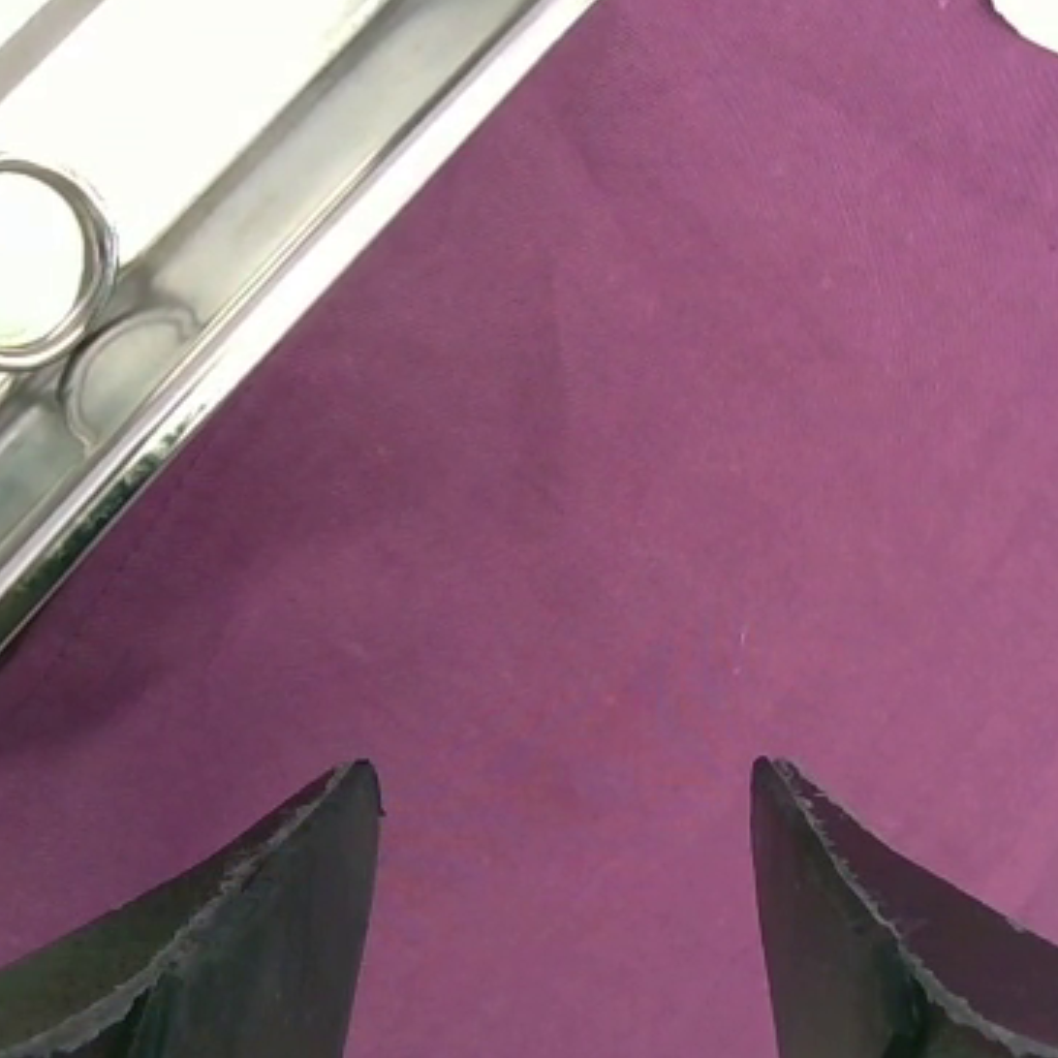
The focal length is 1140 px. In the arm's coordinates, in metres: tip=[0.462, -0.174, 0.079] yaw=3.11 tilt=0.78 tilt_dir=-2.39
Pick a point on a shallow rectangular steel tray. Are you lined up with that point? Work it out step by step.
Shallow rectangular steel tray: pixel (251, 59)
Where the gripper would land if lowered straight down: (372, 634)
Offset right in the image ~ -0.013 m
Offset up in the image ~ 0.090 m
Image right, in the arm's axes = (cos(yaw), sin(yaw)) = (cos(3.11), sin(3.11)) = (-1.000, 0.032)
Image up, in the arm's axes = (-sin(yaw), cos(yaw)) = (-0.032, -1.000)
Move = offset right * image right + offset up * image up = -0.013 * (-1.000, 0.032) + 0.090 * (-0.032, -1.000) = (0.010, -0.090) m
New position = tip + move = (0.462, -0.174) + (0.010, -0.090) = (0.472, -0.264) m
Length of the move = sqrt(0.010**2 + (-0.090)**2) = 0.091 m
Lined up (within 0.02 m)? 0.091 >= 0.02, so no
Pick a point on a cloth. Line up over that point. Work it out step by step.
Cloth: pixel (896, 402)
Where the gripper would land if lowered straight down: (372, 634)
Offset right in the image ~ 0.131 m
Offset up in the image ~ 0.028 m
Image right, in the arm's axes = (cos(yaw), sin(yaw)) = (cos(3.11), sin(3.11)) = (-1.000, 0.032)
Image up, in the arm's axes = (-sin(yaw), cos(yaw)) = (-0.032, -1.000)
Move = offset right * image right + offset up * image up = 0.131 * (-1.000, 0.032) + 0.028 * (-0.032, -1.000) = (-0.132, -0.024) m
New position = tip + move = (0.462, -0.174) + (-0.132, -0.024) = (0.330, -0.198) m
Length of the move = sqrt((-0.132)**2 + (-0.024)**2) = 0.134 m
Already lined up (within 0.02 m)? 0.134 >= 0.02, so no
